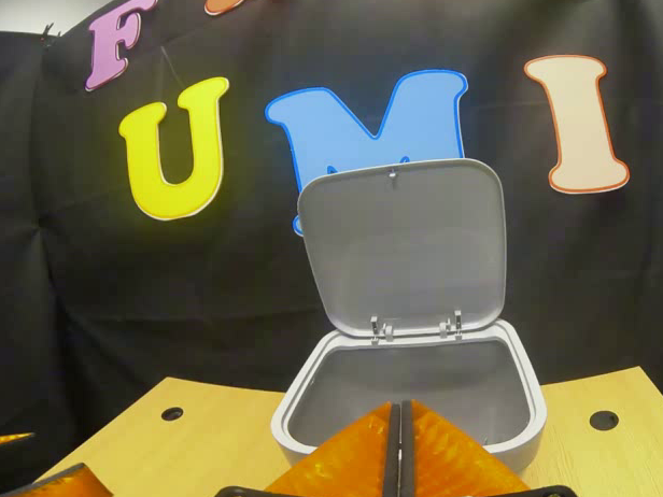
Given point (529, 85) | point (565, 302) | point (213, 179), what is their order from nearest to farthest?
point (529, 85) → point (565, 302) → point (213, 179)

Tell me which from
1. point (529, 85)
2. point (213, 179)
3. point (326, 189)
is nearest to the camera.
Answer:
point (326, 189)

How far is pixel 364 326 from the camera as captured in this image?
0.35 m

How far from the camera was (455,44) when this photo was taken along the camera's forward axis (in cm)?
47.1

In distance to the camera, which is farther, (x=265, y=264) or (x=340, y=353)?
(x=265, y=264)

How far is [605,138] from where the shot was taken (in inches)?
17.07

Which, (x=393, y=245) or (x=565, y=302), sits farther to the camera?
(x=565, y=302)

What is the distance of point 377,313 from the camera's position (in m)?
0.34

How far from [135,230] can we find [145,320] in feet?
0.82

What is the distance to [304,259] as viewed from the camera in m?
0.63

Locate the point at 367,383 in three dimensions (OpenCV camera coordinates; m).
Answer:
(0.035, 0.171, 0.358)

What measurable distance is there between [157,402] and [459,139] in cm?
87.6

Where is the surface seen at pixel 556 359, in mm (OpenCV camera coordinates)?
(429, 250, 534)

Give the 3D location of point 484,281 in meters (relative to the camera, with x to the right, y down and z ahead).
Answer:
(0.145, 0.035, 0.304)

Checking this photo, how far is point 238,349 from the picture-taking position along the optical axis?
0.72 metres

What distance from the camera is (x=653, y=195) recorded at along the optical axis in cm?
41.7

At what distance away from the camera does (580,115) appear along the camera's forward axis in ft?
1.44

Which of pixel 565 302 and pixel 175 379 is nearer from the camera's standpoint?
pixel 565 302

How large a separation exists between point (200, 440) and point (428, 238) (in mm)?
581

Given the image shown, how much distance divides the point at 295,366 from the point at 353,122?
556 mm

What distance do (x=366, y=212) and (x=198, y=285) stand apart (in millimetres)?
526

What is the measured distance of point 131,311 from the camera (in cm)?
76.7

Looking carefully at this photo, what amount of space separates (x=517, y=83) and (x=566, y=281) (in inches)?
16.34
